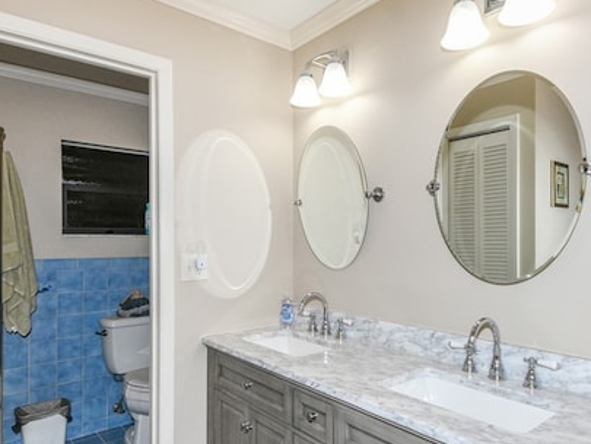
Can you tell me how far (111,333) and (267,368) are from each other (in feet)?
5.78

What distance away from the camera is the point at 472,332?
1528mm

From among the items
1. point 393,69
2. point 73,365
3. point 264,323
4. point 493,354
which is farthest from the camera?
point 73,365

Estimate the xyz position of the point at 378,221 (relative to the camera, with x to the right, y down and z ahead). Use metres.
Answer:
(0.38, 0.00, 2.02)

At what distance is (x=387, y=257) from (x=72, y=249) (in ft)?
7.55

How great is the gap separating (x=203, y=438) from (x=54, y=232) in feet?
5.98

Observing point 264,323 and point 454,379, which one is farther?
point 264,323

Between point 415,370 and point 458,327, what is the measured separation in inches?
9.4

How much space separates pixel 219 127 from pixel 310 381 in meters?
1.35

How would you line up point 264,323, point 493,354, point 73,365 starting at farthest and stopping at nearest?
point 73,365 > point 264,323 > point 493,354

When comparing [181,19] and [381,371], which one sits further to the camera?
[181,19]

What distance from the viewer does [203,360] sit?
2.16m

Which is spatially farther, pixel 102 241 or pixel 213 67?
pixel 102 241

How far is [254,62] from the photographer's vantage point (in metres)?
2.44

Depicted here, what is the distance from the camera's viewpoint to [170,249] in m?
2.09

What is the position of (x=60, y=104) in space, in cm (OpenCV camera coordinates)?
(-156, -78, 323)

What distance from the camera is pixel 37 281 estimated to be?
3062mm

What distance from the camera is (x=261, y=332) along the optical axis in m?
2.27

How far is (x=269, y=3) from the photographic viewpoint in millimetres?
2245

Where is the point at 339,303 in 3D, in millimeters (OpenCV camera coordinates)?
(222, 405, 2202)

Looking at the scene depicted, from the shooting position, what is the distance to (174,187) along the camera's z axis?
2.14 metres

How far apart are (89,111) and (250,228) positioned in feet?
5.69

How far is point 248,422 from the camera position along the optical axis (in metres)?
1.84
